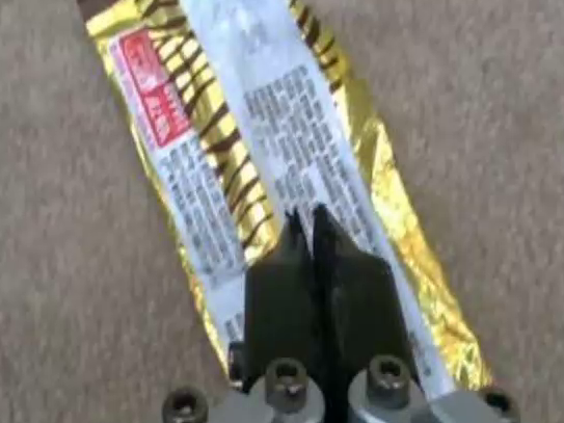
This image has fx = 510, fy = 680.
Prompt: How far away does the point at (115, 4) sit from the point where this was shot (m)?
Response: Around 0.177 meters

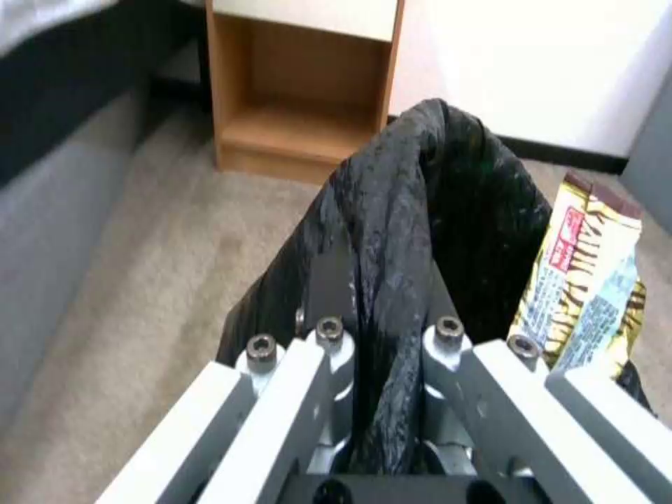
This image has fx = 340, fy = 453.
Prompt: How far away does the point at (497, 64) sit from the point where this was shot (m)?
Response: Around 1.003 meters

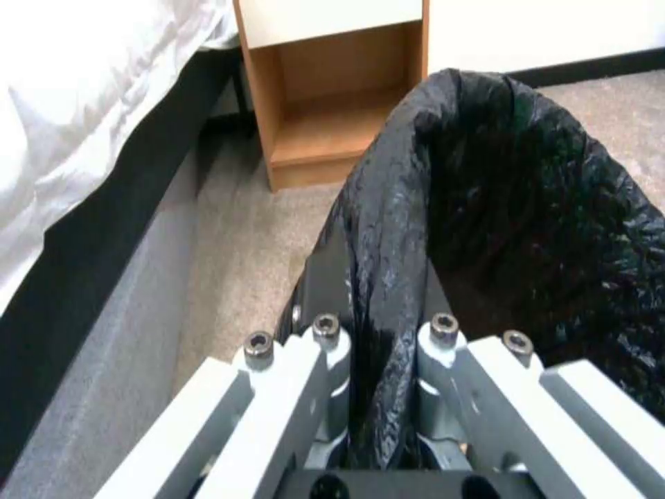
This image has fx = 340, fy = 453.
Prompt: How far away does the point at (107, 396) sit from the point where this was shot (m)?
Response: Around 0.376 meters

